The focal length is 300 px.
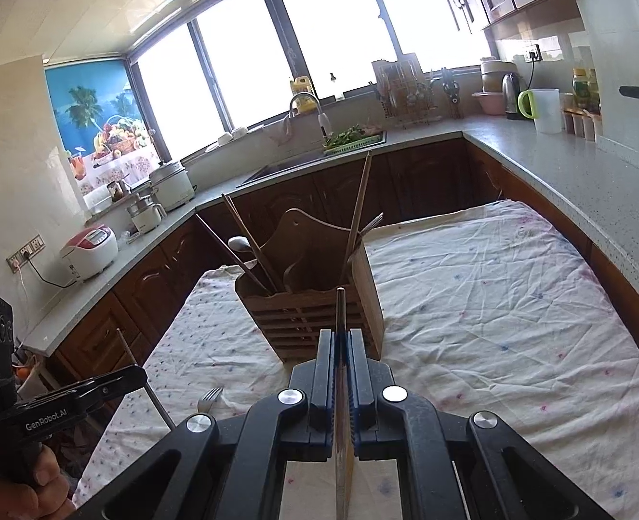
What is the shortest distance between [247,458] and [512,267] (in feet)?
1.461

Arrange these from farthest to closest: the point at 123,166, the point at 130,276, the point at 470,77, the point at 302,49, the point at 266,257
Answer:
1. the point at 123,166
2. the point at 302,49
3. the point at 470,77
4. the point at 130,276
5. the point at 266,257

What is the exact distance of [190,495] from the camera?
0.145ft

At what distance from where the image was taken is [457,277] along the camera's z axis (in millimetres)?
414

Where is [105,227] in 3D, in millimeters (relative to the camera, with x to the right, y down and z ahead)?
(-1063, -158, 1188)

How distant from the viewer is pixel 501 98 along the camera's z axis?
3.598 ft

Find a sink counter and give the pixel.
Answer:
(312,161)

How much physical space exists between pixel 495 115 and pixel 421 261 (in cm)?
127.4

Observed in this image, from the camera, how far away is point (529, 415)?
20.0 cm

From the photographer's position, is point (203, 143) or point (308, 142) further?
point (203, 143)

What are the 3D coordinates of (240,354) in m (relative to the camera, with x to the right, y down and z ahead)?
(-0.124, 0.147, 0.436)

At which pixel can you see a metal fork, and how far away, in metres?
(210, 398), 0.363 metres

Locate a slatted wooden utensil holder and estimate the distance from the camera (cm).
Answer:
(312, 311), 32.5 cm

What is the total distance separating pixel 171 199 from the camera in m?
1.756

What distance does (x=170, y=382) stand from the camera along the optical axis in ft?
1.393

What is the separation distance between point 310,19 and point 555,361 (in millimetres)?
2165

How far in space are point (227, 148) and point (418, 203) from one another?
4.509 feet

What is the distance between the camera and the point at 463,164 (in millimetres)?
1139

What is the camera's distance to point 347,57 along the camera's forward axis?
1.601 m

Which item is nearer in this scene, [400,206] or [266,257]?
[266,257]
